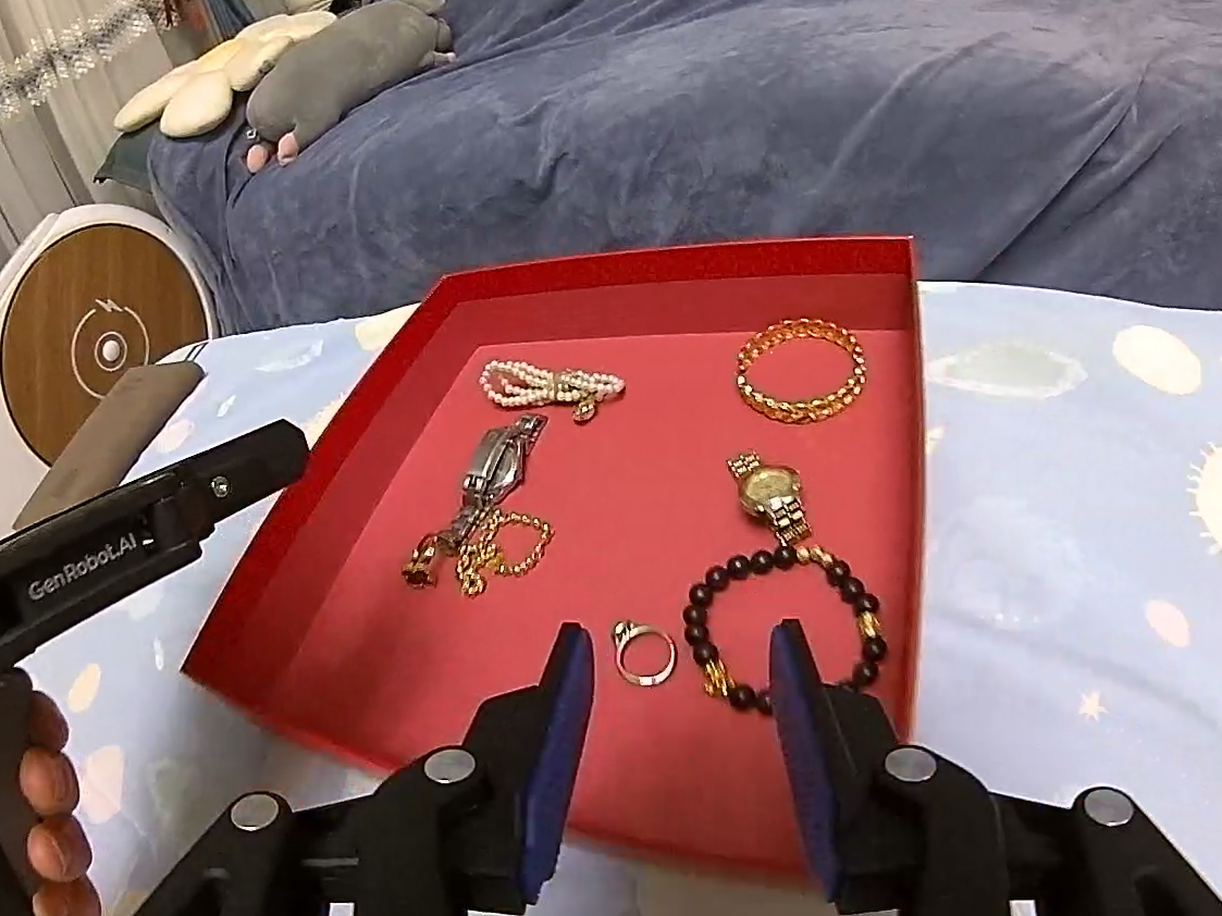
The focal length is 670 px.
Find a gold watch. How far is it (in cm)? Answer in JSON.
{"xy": [765, 486], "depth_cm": 23.2}
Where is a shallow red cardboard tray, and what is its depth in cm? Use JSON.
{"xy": [366, 668], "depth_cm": 23.4}
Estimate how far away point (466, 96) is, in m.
0.827
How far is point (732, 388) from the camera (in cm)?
29.2
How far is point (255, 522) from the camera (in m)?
0.309
